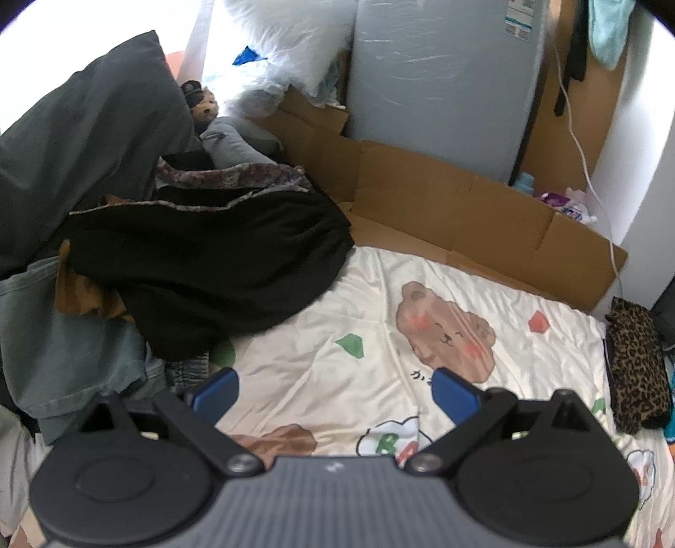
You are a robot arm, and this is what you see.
Q: distance between the black garment at (220,270) and the surface at (436,364)? Give it in centimetres. Round it.
approximately 41 cm
Between the surface at (150,217) and the surface at (275,374), how far is it? Give it in centimetres. Round it.
approximately 34 cm
Checking: how far is the surface at (108,373) from the surface at (167,414)? Give it in centimetres. Round it.
approximately 41 cm
How far off is the surface at (152,259) from the surface at (377,328)? Give it in centimetres. Round it.
approximately 40 cm
Report the depth value at the surface at (152,259). Give it in centimetres. Round it.
approximately 43 cm
Ranking the surface at (377,328) and the surface at (275,374) by distance from the camera, which comes out farther?
the surface at (377,328)
Estimate how far from the lens the surface at (167,414) is. Give it in centimetres. Round it.
approximately 8 cm
